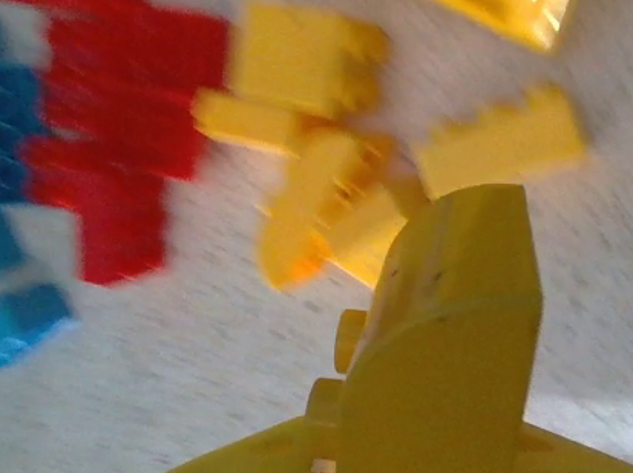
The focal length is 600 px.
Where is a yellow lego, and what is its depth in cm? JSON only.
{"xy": [514, 143], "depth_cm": 17.5}
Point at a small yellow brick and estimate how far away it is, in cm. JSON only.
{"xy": [360, 236], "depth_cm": 19.9}
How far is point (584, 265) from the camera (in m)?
0.205
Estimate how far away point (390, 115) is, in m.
0.221
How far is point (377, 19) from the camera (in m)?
0.217
